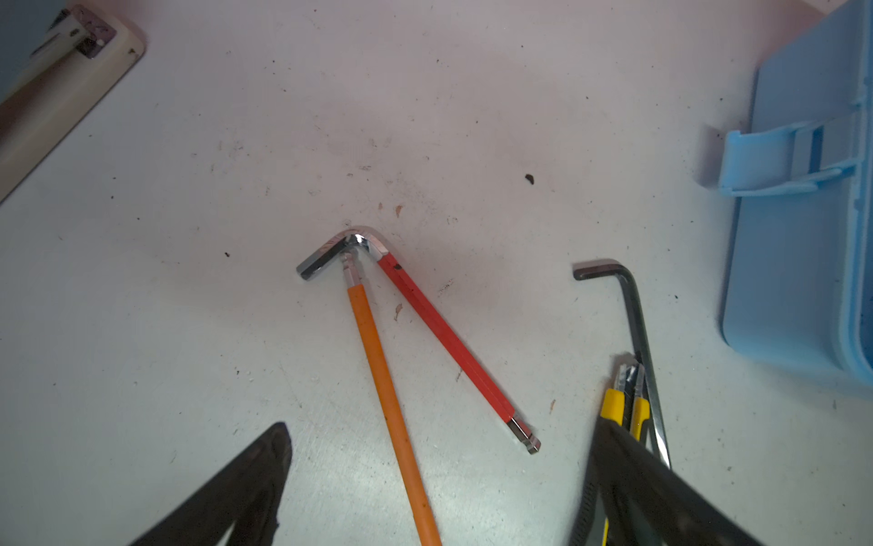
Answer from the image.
is the gripper right of the orange hex key at [378, 360]
Return JSON.
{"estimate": true}
How far must you still advance to be level with the orange hex key at [378, 360]? In inches, please. Return JSON.
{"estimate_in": 3.3}
